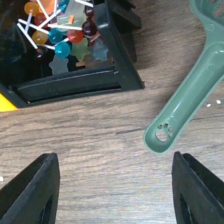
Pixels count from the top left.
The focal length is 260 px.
How much space is there between your fingertips and the end black bin @ (106, 15)? I need it in cm.
=> 9.2
